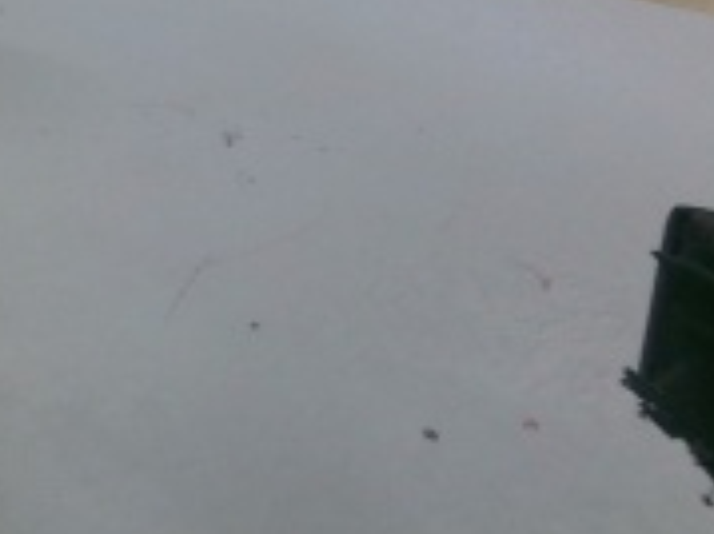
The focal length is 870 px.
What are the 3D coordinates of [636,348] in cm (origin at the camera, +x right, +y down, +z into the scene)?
(6.3, 1.8, 22.1)

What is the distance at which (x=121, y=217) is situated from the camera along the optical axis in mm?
231

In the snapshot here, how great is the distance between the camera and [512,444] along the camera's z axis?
0.191 m

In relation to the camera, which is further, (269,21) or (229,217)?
(269,21)

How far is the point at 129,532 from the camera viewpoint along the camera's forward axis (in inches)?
6.20

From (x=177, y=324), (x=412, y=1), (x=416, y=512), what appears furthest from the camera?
(x=412, y=1)

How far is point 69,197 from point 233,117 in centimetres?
6.9

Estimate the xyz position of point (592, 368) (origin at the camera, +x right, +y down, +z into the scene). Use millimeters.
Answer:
(51, 22, 213)

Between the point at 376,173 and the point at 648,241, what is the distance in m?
0.076

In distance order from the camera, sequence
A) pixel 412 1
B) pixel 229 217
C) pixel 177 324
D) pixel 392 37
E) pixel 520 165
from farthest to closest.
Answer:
1. pixel 412 1
2. pixel 392 37
3. pixel 520 165
4. pixel 229 217
5. pixel 177 324

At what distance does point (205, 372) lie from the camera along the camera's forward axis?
19.2cm

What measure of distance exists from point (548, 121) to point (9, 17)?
0.209 meters

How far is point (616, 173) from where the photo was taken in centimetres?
28.8

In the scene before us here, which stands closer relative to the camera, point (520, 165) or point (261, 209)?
point (261, 209)

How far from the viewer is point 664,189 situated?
0.927ft

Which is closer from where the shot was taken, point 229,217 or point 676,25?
point 229,217

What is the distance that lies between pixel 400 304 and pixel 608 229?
7.4cm

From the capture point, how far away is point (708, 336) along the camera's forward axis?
8.5 cm

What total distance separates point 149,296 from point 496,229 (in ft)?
0.327

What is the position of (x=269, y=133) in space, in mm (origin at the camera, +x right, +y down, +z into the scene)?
(-29, -43, 279)

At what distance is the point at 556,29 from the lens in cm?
37.7

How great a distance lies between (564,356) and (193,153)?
0.120 metres

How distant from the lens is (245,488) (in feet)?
0.558
